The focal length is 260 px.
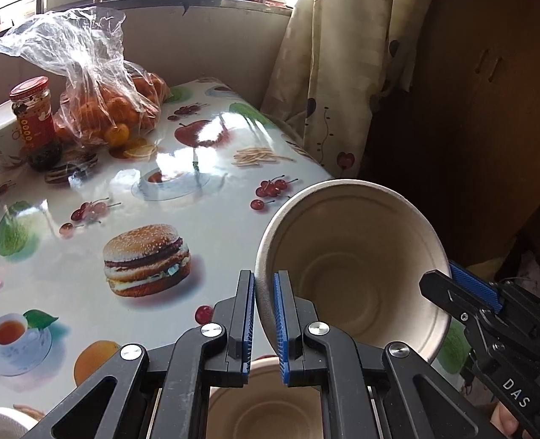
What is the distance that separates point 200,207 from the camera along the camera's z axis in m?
0.310

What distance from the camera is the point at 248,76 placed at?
2.158ft

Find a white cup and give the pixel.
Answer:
(0, 135)

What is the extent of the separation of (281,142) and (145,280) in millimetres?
307

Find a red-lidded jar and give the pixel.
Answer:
(36, 118)

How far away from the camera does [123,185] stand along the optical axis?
0.302 meters

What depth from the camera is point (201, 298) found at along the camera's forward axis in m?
0.237

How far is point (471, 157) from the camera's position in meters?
0.657

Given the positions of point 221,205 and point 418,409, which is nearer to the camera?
point 418,409

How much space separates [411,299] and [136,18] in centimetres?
66.3

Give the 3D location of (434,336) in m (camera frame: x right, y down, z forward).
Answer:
(0.102, 0.073, 0.126)

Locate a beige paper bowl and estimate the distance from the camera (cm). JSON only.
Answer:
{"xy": [352, 267], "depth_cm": 17.9}

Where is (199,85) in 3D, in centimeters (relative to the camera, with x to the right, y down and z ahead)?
(-16.0, -30.6, 52.3)

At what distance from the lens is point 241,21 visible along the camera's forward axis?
52.4cm

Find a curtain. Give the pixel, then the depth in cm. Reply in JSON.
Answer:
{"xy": [339, 54], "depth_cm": 44.0}

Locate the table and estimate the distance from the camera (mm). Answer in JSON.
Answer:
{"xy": [93, 267], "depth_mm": 222}

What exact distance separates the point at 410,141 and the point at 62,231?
100.8 centimetres

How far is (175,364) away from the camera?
61mm

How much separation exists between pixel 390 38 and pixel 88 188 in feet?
2.912

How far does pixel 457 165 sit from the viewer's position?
709mm

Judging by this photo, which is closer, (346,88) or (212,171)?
(212,171)

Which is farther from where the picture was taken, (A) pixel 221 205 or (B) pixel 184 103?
(B) pixel 184 103
